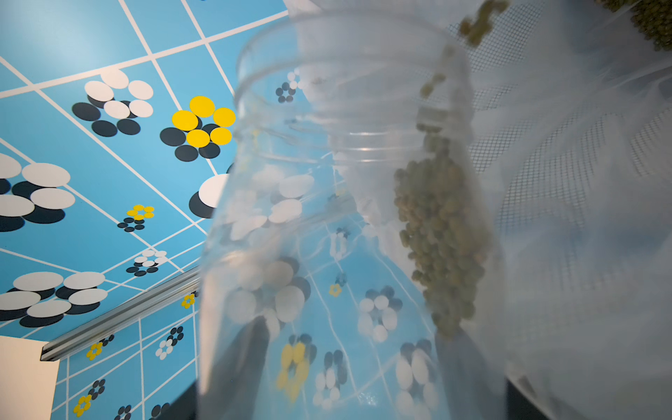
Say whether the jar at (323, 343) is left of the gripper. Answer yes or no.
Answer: Yes
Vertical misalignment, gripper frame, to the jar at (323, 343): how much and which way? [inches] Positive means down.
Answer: 0.5
